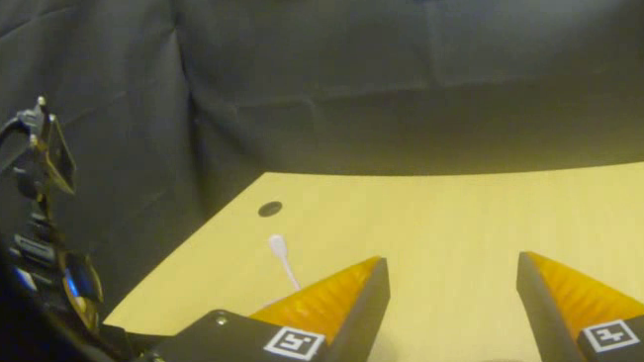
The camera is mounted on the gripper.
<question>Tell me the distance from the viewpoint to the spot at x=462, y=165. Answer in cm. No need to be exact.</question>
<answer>Depth: 56 cm.</answer>
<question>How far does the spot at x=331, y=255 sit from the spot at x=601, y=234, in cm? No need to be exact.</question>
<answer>38 cm</answer>
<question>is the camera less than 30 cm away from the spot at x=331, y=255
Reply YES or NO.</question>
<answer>NO.</answer>
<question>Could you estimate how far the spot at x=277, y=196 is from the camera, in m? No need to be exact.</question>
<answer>Roughly 0.69 m from the viewpoint.</answer>
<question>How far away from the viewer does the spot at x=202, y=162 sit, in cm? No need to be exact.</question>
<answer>I'd estimate 98 cm.</answer>
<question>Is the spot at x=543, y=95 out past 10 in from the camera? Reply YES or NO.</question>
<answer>YES.</answer>
